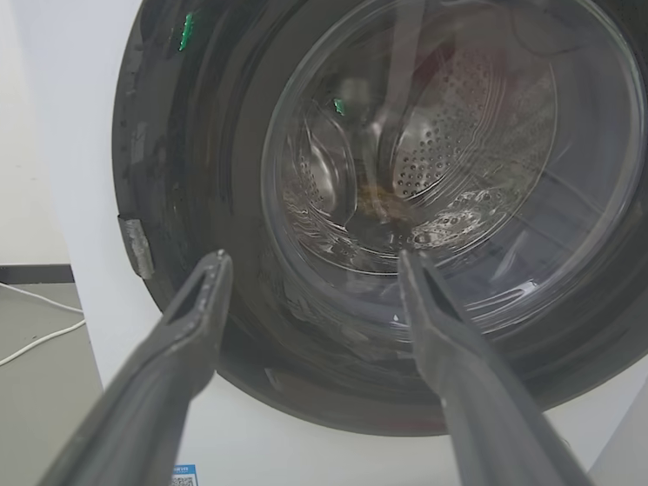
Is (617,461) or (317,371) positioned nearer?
(317,371)

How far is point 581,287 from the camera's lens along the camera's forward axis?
374mm

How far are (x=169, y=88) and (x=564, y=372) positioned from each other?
0.406 metres

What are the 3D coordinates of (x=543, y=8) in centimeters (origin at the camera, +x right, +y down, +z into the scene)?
(15.0, -16.1, 28.4)

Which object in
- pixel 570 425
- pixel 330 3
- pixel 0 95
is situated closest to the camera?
pixel 330 3

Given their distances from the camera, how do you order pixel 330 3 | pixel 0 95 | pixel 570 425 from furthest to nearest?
pixel 0 95 > pixel 570 425 > pixel 330 3

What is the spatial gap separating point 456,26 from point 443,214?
0.568 feet

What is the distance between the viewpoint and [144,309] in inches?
14.54

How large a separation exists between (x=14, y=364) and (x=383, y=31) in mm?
894

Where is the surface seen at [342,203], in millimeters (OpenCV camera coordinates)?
(17, -37, 390)

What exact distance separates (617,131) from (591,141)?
0.069ft

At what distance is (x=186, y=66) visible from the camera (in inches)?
10.13

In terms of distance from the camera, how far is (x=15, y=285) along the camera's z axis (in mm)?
1017

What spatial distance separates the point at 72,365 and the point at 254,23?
2.598 feet

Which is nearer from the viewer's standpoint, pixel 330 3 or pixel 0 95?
pixel 330 3

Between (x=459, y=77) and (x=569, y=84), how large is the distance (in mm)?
85

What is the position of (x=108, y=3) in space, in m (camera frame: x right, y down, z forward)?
(-0.131, -0.147, 0.254)

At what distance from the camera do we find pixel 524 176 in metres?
0.395

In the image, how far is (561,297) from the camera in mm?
383

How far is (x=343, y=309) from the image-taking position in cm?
39.0

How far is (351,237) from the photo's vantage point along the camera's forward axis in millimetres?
406

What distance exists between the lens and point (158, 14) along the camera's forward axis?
23.9 cm
